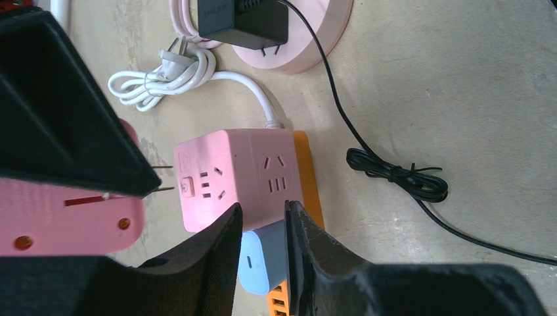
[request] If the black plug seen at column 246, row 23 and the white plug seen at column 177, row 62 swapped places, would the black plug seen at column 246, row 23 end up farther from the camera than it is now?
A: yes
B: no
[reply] A: yes
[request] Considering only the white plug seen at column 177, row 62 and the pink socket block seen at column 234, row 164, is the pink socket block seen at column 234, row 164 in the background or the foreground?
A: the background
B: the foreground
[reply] B: the foreground
